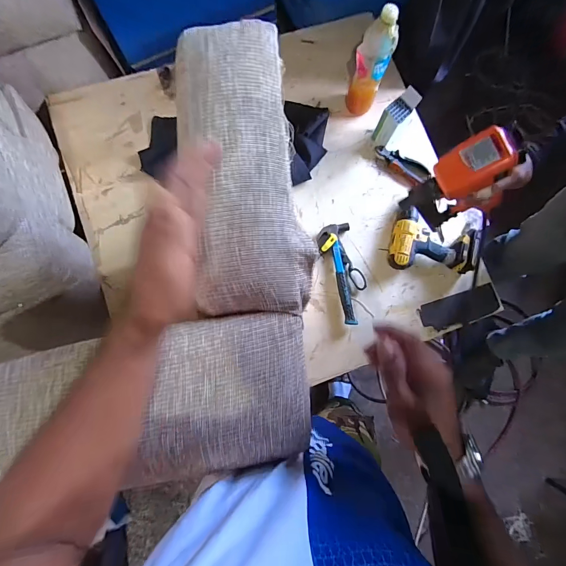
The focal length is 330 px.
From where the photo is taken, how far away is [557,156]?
2.562 ft

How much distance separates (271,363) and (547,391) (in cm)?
133.7

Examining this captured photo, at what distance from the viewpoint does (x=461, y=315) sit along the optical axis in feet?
2.717

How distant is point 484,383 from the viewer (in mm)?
1214

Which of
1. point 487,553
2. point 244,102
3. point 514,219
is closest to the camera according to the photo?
point 487,553

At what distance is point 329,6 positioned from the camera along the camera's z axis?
963 mm

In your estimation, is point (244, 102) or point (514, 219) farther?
point (514, 219)

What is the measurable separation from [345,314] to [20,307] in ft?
2.273

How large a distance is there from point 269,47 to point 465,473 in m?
0.518

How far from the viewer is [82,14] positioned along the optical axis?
85.3 centimetres

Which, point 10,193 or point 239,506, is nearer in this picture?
point 239,506

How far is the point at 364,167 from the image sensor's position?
0.916m

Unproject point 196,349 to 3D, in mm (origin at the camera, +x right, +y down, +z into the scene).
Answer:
(-92, 74, 362)

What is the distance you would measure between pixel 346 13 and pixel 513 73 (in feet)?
3.303

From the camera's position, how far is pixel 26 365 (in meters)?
0.363

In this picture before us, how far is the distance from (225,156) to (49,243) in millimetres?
462

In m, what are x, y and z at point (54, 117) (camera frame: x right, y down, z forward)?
(-0.588, -0.426, 0.911)

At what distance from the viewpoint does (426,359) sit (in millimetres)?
322

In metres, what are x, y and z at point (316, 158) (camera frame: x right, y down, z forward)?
(0.093, -0.329, 0.895)

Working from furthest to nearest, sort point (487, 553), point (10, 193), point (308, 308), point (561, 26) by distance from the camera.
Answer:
1. point (561, 26)
2. point (308, 308)
3. point (10, 193)
4. point (487, 553)

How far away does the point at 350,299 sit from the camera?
0.817 metres

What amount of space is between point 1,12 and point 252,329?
2.996ft

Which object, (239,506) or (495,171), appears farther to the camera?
(495,171)
